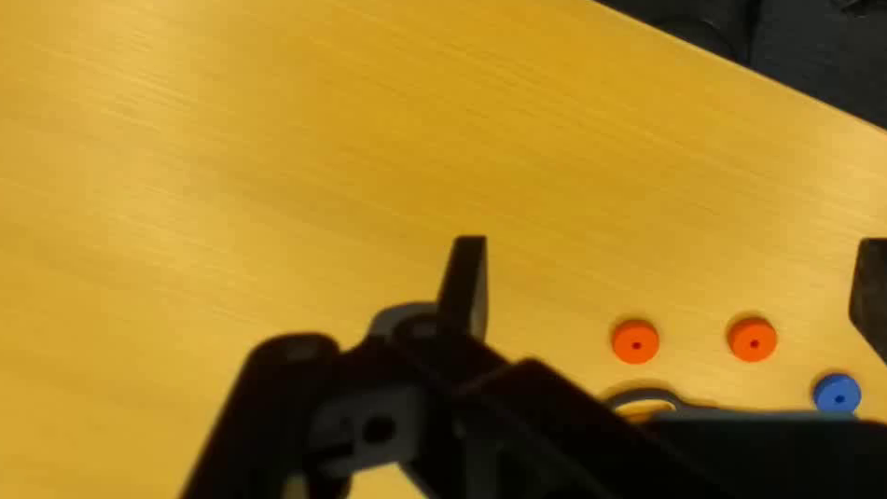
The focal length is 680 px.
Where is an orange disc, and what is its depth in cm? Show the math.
Position in the image: (634, 337)
Edge pixels: (612, 341), (658, 341)
Size in pixels = 658 - 612 = 46 px
Real size ~ 3.7 cm
Depth = focal length * real size / size in pixels = 680 * 3.7 / 46 = 54.7 cm
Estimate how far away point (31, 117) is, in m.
0.471
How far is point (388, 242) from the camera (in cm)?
50.9
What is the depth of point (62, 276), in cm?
51.0
